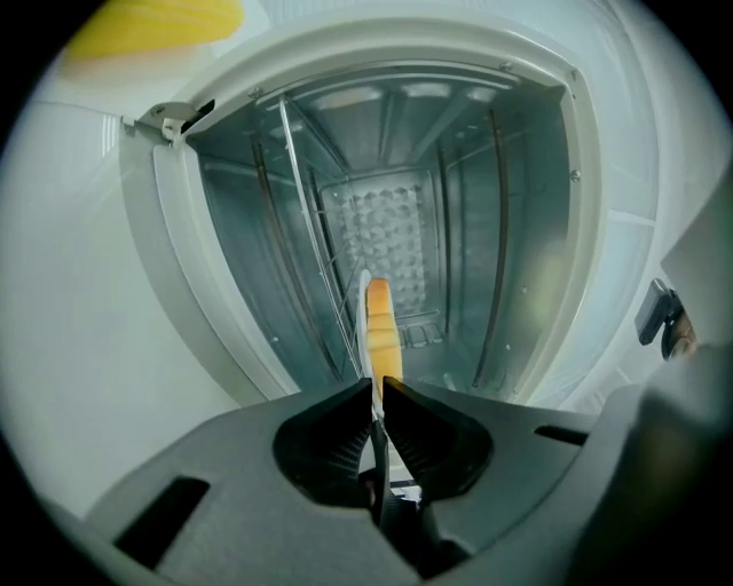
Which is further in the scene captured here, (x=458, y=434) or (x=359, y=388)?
(x=359, y=388)

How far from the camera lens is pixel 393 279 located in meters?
0.340

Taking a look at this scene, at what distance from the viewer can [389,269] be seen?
33.3cm

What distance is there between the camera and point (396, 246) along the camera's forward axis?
31.2 centimetres

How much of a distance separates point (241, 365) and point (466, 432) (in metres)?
0.157

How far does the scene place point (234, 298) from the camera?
0.324ft

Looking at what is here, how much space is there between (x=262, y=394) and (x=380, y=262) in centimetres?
27.6

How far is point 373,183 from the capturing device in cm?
26.1

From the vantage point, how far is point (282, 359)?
136 mm

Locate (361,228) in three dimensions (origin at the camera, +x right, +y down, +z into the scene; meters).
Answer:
(-0.017, -0.116, 0.300)

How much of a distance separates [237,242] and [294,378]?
5.07 inches

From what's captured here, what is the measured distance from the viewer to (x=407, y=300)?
350mm

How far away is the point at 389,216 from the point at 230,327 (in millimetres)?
279

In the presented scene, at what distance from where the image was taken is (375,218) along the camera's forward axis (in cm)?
29.1

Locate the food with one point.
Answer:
[383,331]

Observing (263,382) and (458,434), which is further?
(263,382)

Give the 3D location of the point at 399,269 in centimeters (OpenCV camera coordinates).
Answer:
(5.6, -4.5, 33.0)

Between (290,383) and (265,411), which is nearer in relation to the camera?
(265,411)
